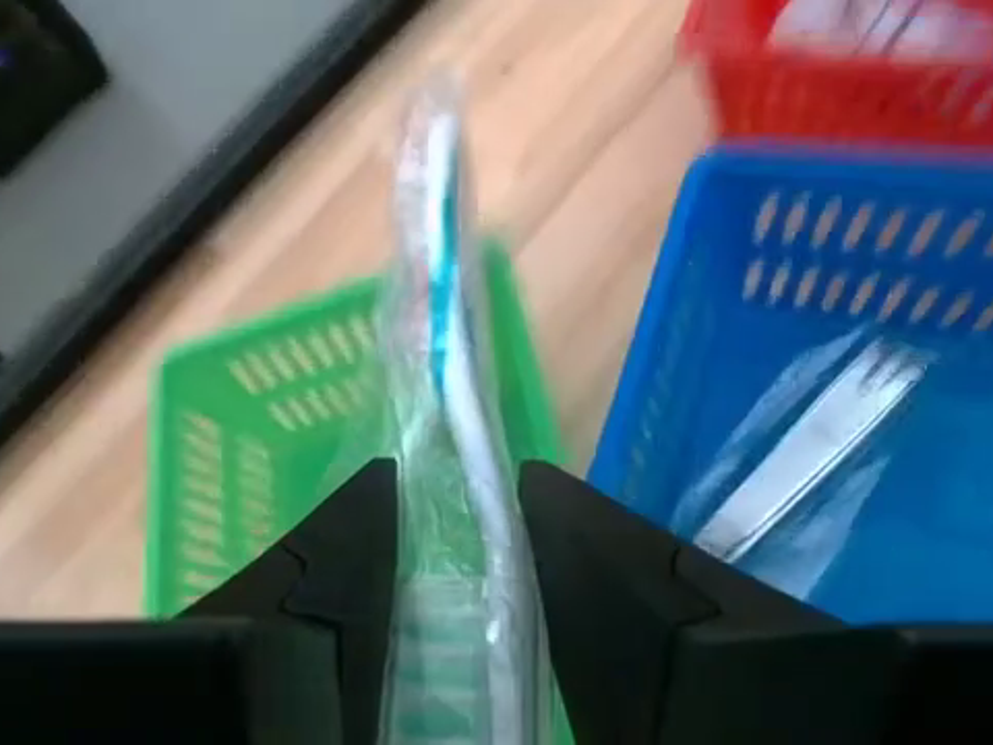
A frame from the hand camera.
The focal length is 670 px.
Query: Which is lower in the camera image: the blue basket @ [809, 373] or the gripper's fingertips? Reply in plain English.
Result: The gripper's fingertips are lower in the camera image.
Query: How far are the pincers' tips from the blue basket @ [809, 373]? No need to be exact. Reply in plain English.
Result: Straight-line range from the fingertips to the blue basket @ [809, 373]: 5 inches.
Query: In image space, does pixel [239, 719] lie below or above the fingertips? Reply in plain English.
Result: Pixel [239, 719] appears below the fingertips in the shot.
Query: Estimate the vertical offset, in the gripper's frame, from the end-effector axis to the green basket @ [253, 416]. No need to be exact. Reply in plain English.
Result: The gripper's vertical error to the green basket @ [253, 416], expressed in its own frame, is 1 inch down.
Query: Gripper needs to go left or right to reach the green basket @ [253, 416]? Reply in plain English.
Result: The lateral correction needed for the green basket @ [253, 416] is to the left.
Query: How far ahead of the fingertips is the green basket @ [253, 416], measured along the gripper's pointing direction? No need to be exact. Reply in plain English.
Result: Along the tool axis, the green basket @ [253, 416] sits beyond the tool tip by 4 inches.
